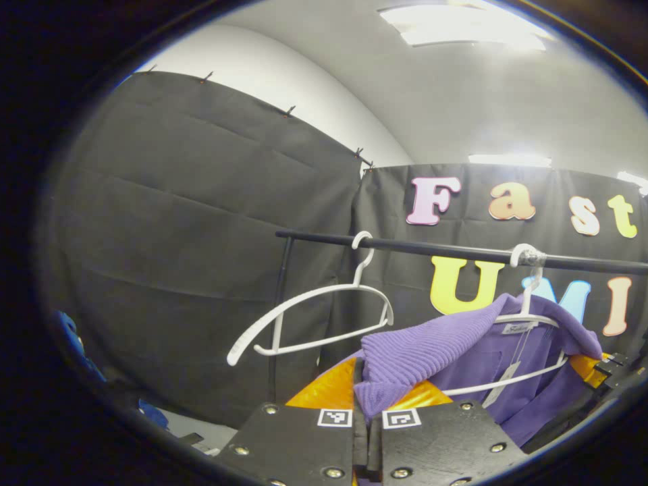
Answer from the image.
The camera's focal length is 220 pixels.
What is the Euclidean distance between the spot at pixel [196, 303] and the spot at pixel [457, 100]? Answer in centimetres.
~259.6 centimetres
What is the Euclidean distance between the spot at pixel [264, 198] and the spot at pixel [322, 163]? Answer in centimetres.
~49.8 centimetres
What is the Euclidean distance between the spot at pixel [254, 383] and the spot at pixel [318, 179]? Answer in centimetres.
~133.1 centimetres
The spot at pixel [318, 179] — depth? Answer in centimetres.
~124.2 centimetres
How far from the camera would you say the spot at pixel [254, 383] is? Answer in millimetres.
~824 millimetres
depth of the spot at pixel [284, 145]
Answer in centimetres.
~110.4 centimetres
